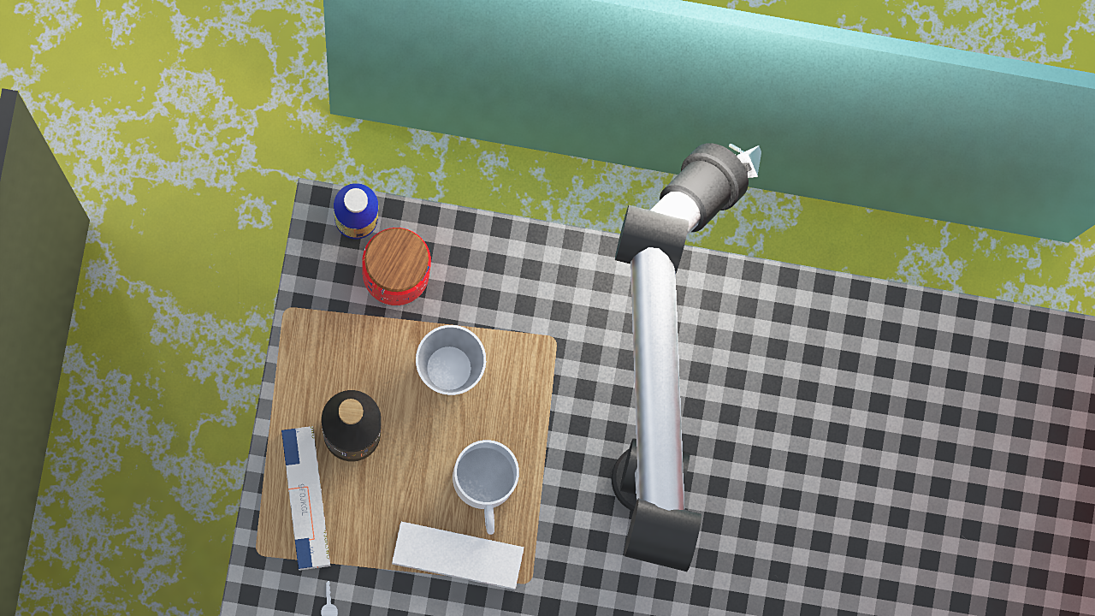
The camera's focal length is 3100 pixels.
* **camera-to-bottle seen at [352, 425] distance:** 12.6 feet
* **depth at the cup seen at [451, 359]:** 13.5 feet
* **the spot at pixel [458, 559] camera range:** 13.3 feet
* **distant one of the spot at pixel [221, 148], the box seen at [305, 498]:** The spot at pixel [221, 148]
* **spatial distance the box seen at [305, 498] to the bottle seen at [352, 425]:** 0.8 feet
